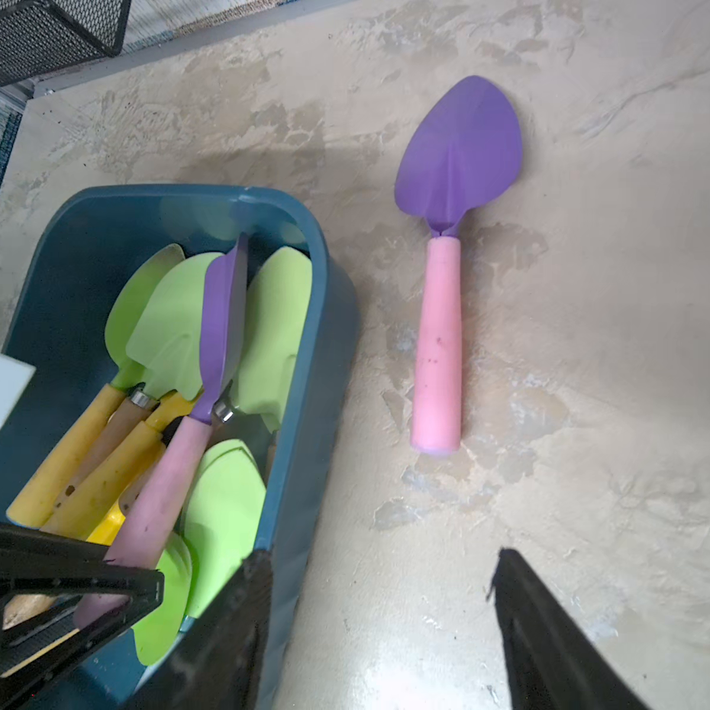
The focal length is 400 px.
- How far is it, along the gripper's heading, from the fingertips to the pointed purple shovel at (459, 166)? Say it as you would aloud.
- Seven inches.
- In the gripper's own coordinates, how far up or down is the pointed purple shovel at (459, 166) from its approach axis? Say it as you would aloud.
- Up three inches.
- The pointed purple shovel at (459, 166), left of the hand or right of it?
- Right.
